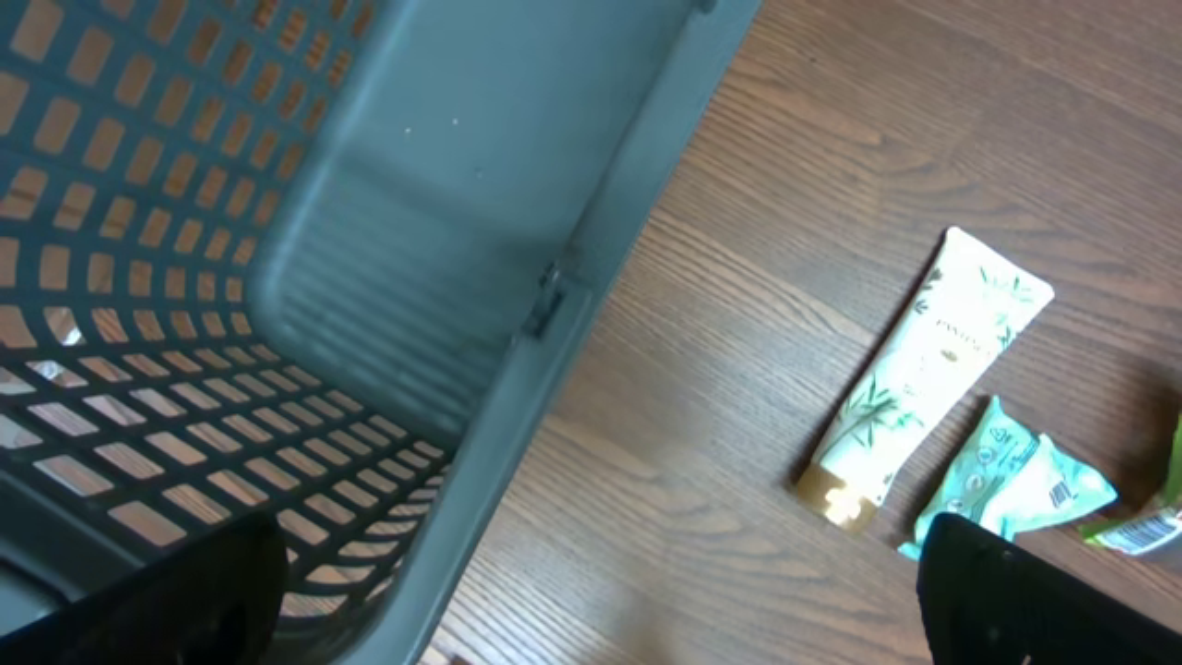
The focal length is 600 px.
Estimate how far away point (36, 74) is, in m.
0.264
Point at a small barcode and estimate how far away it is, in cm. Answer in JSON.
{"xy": [1138, 536], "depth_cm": 35.3}
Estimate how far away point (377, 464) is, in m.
0.347
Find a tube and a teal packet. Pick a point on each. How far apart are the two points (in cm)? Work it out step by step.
Tube: pixel (979, 298), depth: about 38.5 cm
Teal packet: pixel (1016, 486), depth: about 35.9 cm
Gap in the image plane: about 11.6 cm
Depth gap = 38.5 - 35.9 = 2.6 cm
Total distance = sqrt(gap in the image plane^2 + depth gap^2) = sqrt(11.6^2 + 2.6^2) = 11.9 cm
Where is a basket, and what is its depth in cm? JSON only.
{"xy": [329, 185], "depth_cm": 43.6}
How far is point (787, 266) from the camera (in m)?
0.425
